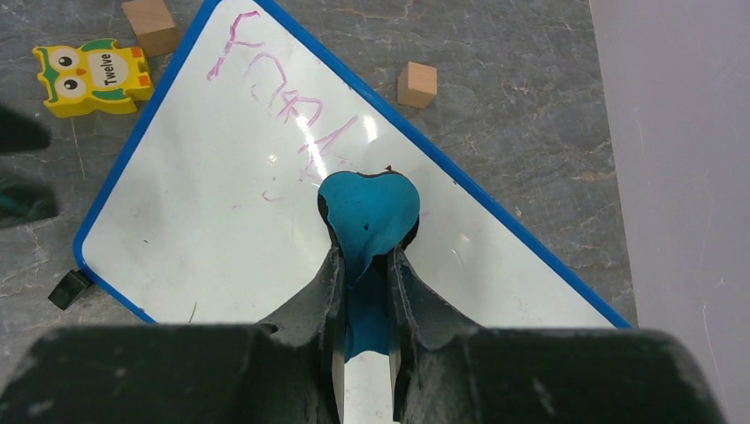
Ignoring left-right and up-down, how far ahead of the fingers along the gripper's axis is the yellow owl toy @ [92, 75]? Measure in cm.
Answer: 17.4 cm
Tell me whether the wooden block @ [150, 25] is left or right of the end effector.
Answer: Left
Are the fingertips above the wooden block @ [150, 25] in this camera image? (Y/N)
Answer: N
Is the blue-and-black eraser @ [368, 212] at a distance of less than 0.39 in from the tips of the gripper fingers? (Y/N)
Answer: N
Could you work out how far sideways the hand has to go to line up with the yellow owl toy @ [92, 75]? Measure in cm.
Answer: Left: 20.6 cm
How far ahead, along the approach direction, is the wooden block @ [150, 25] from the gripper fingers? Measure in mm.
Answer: 215 mm
